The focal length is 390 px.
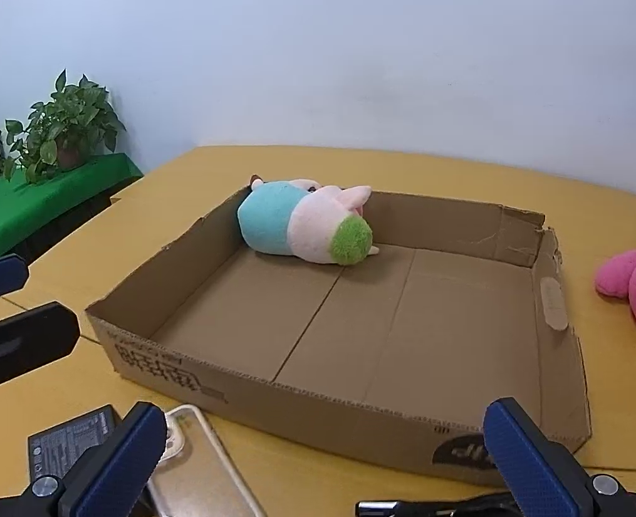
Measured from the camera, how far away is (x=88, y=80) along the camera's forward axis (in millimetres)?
1139

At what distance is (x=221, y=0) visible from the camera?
866mm

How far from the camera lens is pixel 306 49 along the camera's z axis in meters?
0.883

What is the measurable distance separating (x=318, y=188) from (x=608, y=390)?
1.400 feet

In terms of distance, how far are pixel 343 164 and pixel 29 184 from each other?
1.182 metres

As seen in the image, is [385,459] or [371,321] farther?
[371,321]

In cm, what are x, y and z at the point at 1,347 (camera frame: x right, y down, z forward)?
(-9.6, 2.4, 8.5)

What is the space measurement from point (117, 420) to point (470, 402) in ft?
1.035

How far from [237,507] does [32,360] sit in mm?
224

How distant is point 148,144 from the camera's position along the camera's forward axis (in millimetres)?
1210

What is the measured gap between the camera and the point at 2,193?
1151 mm

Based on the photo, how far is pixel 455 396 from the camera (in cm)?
31.9

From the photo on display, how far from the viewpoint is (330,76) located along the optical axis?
0.905 meters

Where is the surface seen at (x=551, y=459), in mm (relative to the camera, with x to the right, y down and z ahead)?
(54, 45, 68)

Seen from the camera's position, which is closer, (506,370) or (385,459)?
(385,459)

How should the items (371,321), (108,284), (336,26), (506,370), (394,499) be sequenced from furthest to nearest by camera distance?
(336,26) > (108,284) > (371,321) > (506,370) > (394,499)

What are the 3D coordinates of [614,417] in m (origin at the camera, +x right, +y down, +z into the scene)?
(0.292, 0.149, 0.271)

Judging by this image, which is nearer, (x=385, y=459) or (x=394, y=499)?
(x=394, y=499)

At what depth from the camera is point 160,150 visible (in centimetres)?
120.9

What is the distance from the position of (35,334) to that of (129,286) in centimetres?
30.3

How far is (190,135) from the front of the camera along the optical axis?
1.138 metres

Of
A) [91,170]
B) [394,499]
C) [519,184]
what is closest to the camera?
[394,499]

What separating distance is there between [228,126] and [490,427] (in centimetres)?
112.2
